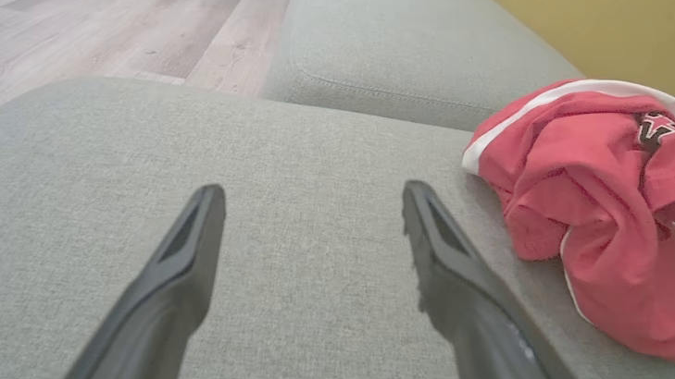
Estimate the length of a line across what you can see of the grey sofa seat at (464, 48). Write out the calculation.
Real size ~ 52.5 cm
Opposite edges: (284, 20), (572, 66)
Size in pixels = sqrt((572 - 284)**2 + (66 - 20)**2) = 292 px
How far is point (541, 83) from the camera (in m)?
0.68
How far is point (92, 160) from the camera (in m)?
0.32
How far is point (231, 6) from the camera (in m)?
1.96
